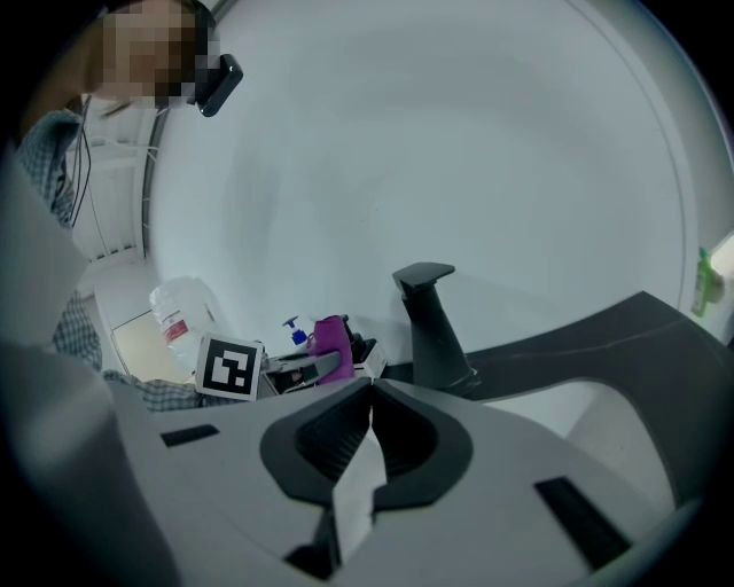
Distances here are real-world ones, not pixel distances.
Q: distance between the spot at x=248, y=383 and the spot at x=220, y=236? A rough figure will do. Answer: 52 centimetres
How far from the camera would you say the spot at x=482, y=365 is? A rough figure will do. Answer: 24 centimetres
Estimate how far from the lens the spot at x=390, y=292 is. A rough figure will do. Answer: 29 centimetres
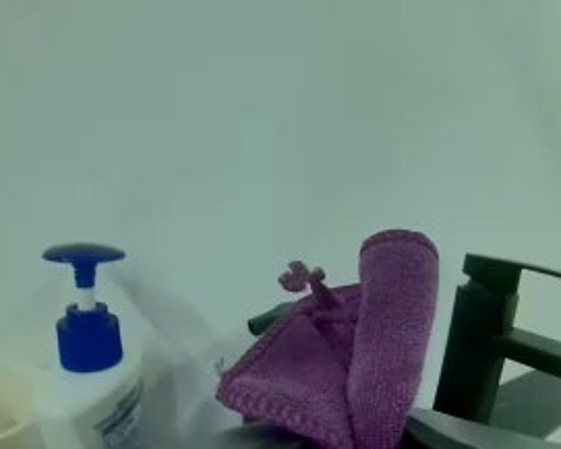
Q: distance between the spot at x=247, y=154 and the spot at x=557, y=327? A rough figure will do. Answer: 57 centimetres
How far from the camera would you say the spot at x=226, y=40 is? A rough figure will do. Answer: 19 centimetres
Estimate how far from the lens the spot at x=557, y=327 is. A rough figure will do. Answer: 39 centimetres
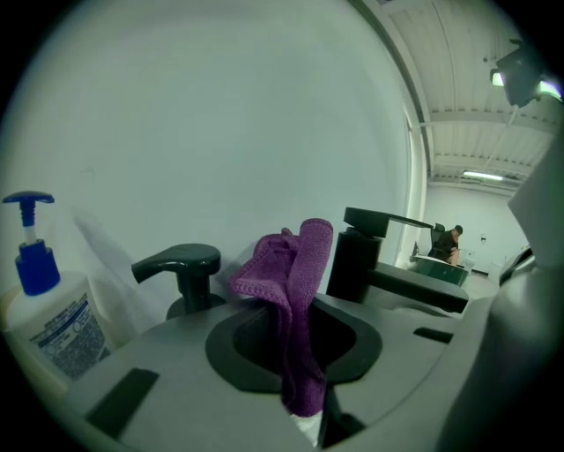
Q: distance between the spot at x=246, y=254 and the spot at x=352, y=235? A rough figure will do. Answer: 11 centimetres
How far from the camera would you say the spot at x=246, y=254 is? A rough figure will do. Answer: 13 centimetres
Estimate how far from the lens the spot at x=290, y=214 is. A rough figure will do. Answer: 15 centimetres
